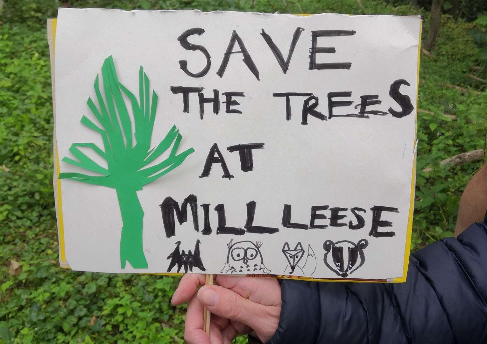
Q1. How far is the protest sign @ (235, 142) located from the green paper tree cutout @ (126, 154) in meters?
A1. Best guess: 0.095m.

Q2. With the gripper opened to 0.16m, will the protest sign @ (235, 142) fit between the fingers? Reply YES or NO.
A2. NO

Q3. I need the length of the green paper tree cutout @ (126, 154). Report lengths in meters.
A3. Maybe 0.185m.

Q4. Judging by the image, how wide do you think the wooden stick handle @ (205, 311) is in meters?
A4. I'd put it at 0.005m.

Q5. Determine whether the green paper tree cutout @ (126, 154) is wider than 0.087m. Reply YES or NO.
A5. YES

